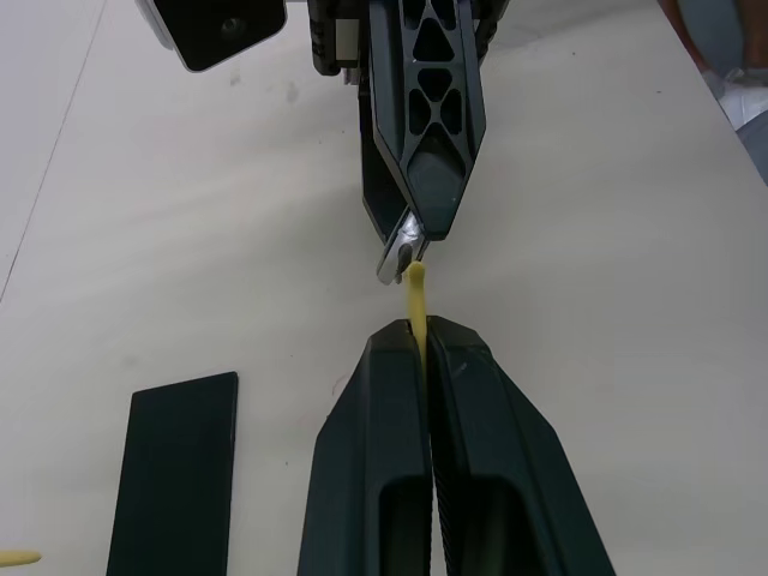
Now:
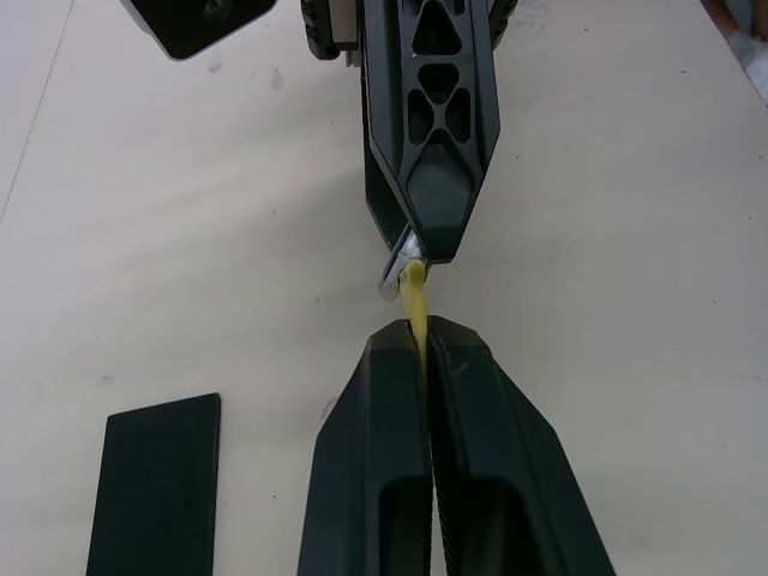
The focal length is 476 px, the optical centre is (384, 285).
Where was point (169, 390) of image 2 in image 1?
[189, 371]
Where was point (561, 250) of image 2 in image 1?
[543, 249]
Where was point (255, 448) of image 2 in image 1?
[267, 421]
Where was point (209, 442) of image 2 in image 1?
[226, 416]
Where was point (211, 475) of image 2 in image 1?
[228, 445]
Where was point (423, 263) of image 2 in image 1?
[421, 250]
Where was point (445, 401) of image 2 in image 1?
on the gripper
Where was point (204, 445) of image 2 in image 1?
[221, 419]
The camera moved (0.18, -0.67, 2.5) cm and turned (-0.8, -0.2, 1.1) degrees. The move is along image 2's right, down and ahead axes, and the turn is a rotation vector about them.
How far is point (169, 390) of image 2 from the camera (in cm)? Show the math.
In image 1: (189, 371)
Lens distortion: small
With the camera's turn undone = (189, 371) rotated by (0.8, 0.2, -1.1) degrees = (193, 368)
Disparity in x = 193 - 169 = 24 px
Pixels from centre = 193 - 384 = -191 px
Depth = (focal length * move right - pixels from centre * move ahead) / disparity = (476 * 0.18 - (-191) * 2.5) / 24 = (85.68 - (-477.5)) / 24 = 563.18 / 24 = 23.5 cm
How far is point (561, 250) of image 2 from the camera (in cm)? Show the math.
In image 1: (543, 249)
Lens distortion: small
With the camera's turn undone = (543, 249) rotated by (0.8, 0.2, -1.1) degrees = (544, 239)
Disparity in x = 544 - 561 = -17 px
Pixels from centre = 544 - 384 = 160 px
Depth = (focal length * move right - pixels from centre * move ahead) / disparity = (476 * 0.18 - 160 * 2.5) / (-17) = (85.68 - 400) / (-17) = -314.32 / (-17) = 18.5 cm
